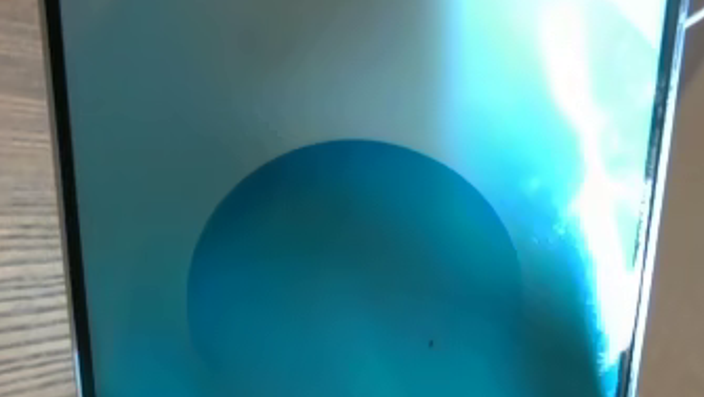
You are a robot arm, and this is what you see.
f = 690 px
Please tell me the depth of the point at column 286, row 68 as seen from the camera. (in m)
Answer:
Roughly 0.079 m from the viewpoint.
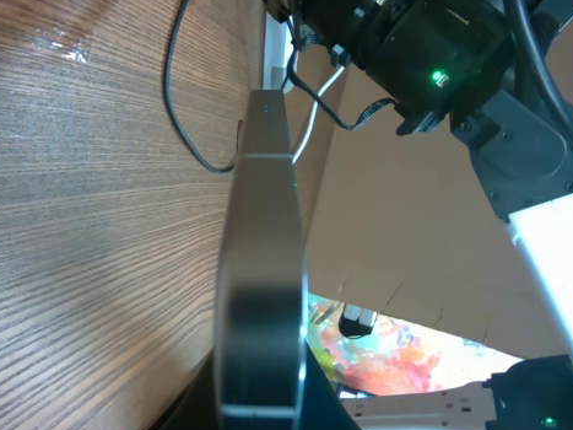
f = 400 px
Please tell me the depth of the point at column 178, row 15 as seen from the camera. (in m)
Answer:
Roughly 0.269 m from the viewpoint.
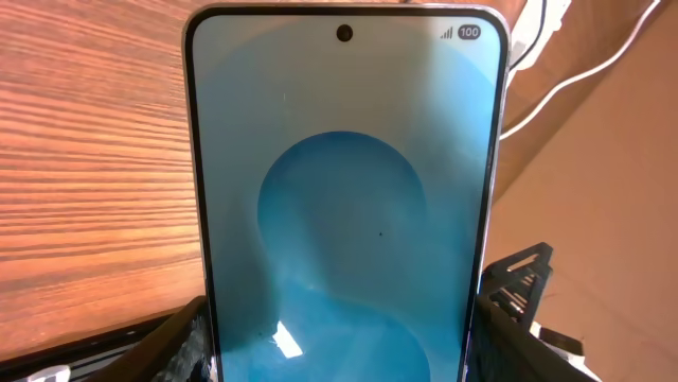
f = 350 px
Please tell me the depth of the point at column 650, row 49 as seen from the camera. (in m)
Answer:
Roughly 0.685 m from the viewpoint.
